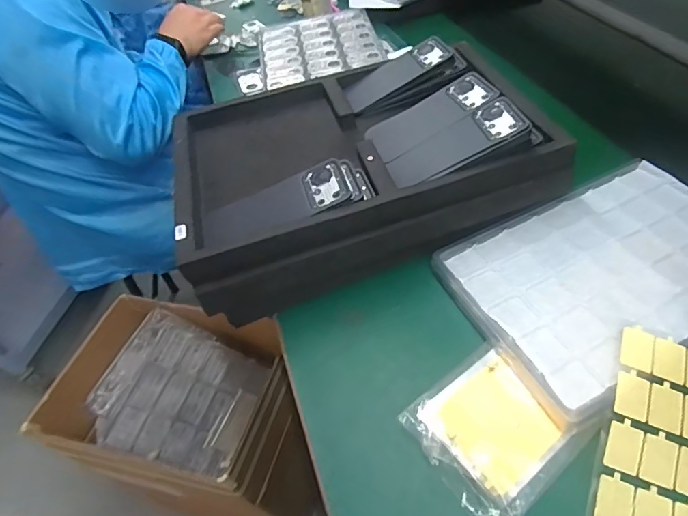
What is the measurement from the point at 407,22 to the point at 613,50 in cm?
48.9

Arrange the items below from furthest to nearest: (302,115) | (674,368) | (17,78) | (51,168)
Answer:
(51,168) > (17,78) > (302,115) > (674,368)

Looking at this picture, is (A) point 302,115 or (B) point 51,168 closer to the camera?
(A) point 302,115

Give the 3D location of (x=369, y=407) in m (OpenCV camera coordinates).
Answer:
(0.027, 0.140, 0.435)

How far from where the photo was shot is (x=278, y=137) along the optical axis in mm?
613

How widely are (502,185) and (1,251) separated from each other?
63.95 inches

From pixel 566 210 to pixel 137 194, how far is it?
82.3 cm

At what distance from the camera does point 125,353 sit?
3.084 feet

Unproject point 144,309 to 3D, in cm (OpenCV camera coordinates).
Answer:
(-37.8, 9.9, 96.7)

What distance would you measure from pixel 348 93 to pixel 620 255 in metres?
0.409

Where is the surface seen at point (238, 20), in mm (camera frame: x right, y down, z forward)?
(-245, -574, 1147)

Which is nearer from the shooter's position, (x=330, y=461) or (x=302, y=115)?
(x=330, y=461)

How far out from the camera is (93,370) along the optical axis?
0.916 metres

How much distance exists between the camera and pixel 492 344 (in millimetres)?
439

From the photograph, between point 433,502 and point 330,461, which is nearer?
point 433,502

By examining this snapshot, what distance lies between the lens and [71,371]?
90.9cm

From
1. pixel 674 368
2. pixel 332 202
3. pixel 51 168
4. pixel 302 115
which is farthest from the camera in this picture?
pixel 51 168

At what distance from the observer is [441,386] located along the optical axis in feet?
1.372

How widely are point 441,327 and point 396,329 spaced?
4.8cm

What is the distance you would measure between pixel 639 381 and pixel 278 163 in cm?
45.1

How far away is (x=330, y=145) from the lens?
1.945ft

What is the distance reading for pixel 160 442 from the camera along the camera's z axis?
886 millimetres

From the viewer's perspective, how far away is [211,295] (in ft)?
1.583
